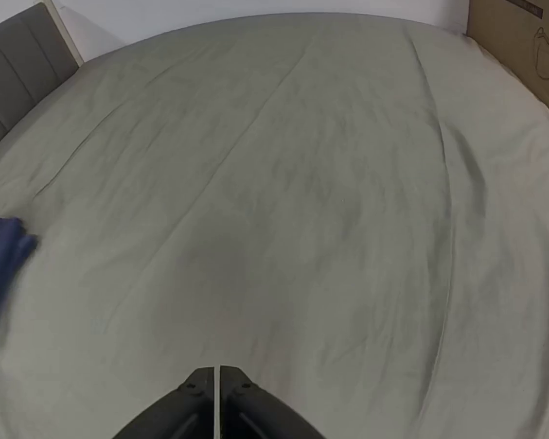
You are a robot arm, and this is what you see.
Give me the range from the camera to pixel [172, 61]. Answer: 535 mm
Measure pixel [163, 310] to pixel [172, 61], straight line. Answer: 574 mm
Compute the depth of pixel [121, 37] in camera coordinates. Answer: 826 mm
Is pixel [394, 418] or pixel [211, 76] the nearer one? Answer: pixel [394, 418]
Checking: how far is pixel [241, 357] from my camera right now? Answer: 157 mm
